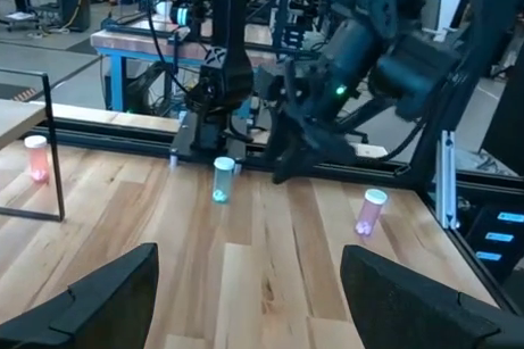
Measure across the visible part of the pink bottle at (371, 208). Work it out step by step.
Real size ≈ 6.4 cm
Opposite edges: (364, 235), (377, 190)
Apparent size = √((377 − 364)² + (235 − 190)²) = 47 px
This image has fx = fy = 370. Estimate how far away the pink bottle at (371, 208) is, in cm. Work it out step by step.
Distance from the camera = focal length × real size ÷ apparent size = 370 × 6.4 ÷ 47 = 50.4 cm
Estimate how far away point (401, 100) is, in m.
0.413
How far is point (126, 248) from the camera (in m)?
0.428
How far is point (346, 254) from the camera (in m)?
0.106
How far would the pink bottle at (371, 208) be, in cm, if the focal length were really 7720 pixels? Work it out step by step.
Distance from the camera = focal length × real size ÷ apparent size = 7720 × 6.4 ÷ 47 = 1051.2 cm
